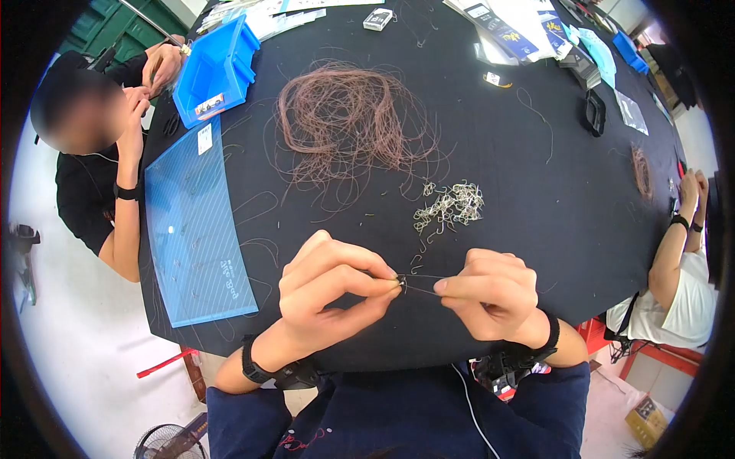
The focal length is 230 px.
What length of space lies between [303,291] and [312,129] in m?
0.222

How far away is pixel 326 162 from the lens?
0.892 feet

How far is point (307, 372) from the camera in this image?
241 millimetres

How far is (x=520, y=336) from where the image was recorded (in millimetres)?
178

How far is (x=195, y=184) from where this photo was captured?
290 mm

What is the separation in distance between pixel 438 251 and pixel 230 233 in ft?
0.894

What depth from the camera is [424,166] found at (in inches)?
10.48

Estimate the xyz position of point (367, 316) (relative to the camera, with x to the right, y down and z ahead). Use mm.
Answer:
(0, 62, 160)

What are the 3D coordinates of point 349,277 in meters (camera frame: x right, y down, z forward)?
(-0.011, 0.029, 0.142)

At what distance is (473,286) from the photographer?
0.128 metres

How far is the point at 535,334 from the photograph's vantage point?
0.178m

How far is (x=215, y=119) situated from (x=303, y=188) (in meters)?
0.217

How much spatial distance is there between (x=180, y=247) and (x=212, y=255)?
75mm

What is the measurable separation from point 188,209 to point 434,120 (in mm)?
380

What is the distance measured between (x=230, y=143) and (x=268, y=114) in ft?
0.242

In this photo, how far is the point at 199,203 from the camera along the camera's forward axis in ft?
0.942

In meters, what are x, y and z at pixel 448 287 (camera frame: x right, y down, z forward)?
(0.052, 0.036, 0.140)

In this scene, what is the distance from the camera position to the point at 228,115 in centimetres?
29.2
